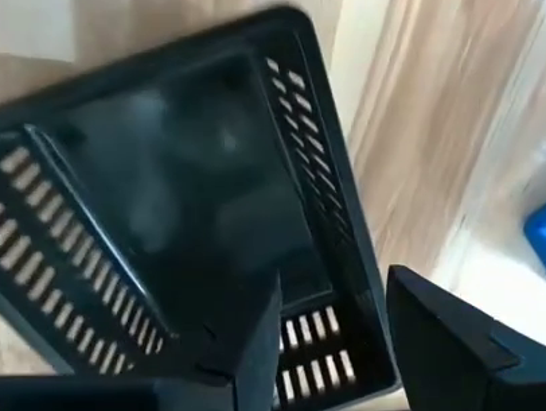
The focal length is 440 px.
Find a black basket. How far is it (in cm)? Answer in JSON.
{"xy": [125, 285], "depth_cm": 19.3}
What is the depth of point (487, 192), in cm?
21.4
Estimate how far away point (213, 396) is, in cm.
4.6
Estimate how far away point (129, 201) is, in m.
0.18
